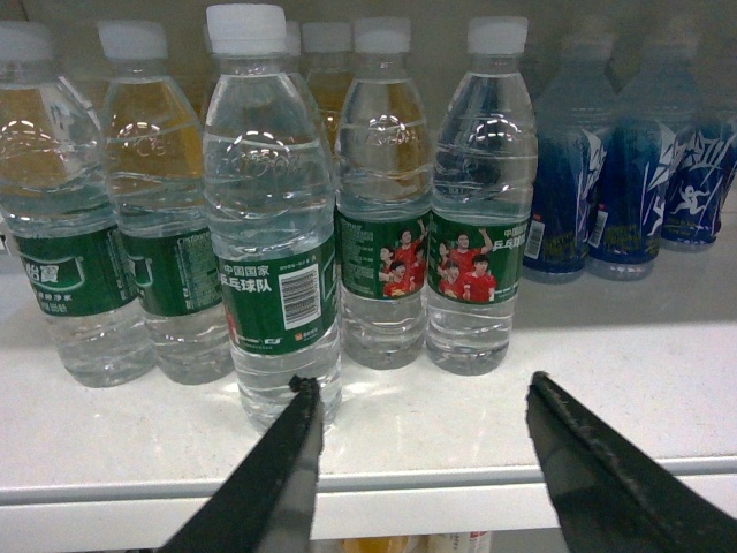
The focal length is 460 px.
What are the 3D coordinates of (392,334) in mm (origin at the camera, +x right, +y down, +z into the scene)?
(12, 36, 318)

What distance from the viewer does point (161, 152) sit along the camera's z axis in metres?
0.249

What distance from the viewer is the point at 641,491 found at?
0.215 feet

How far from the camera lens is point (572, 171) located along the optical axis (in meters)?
0.394

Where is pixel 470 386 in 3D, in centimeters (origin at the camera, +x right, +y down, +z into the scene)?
(6.6, 7.1, 31.7)

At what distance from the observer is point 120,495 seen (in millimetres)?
250

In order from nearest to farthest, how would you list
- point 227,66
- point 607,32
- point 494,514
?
point 227,66 < point 494,514 < point 607,32

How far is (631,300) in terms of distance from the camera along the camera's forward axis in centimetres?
41.8

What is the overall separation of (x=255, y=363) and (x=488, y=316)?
0.150 m

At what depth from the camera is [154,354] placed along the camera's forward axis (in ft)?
1.077

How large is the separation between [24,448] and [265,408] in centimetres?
15.0

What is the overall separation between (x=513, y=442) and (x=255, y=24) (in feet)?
0.831

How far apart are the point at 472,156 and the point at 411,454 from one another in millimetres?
175

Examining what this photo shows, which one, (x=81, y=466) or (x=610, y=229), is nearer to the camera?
(x=81, y=466)

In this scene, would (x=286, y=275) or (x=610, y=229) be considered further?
(x=610, y=229)

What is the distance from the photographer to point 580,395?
30.7 cm

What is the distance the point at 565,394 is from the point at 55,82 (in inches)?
11.66

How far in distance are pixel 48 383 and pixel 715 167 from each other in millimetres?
617

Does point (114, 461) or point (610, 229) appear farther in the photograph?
point (610, 229)

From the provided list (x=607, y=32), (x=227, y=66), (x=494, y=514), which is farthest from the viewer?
(x=607, y=32)

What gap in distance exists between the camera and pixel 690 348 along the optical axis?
0.351m

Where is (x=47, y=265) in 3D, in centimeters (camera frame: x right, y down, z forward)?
(-19.1, -1.0, 26.6)

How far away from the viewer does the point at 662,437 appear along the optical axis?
0.901ft
